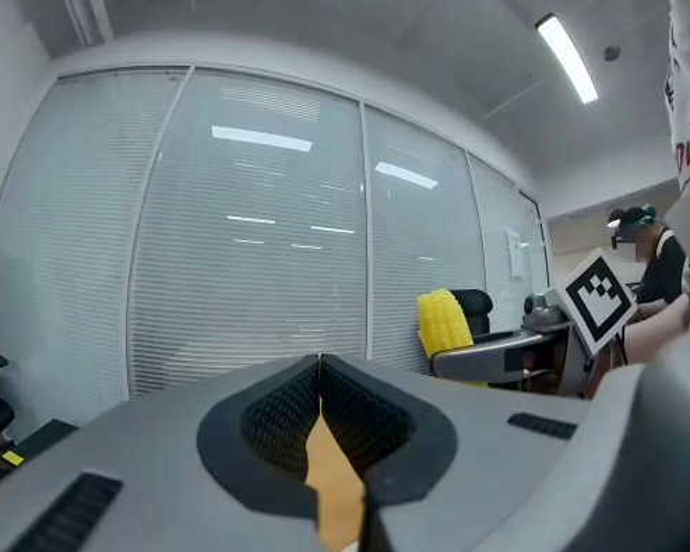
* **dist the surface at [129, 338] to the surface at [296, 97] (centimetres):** 150.4
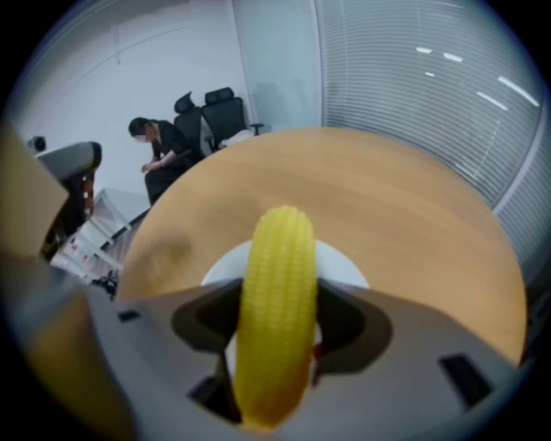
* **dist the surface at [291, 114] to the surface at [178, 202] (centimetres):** 115.1
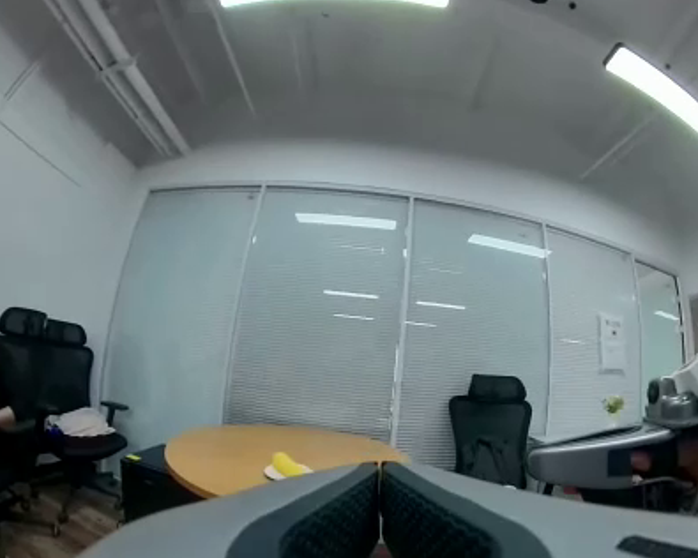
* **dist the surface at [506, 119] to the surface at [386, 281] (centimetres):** 210.7
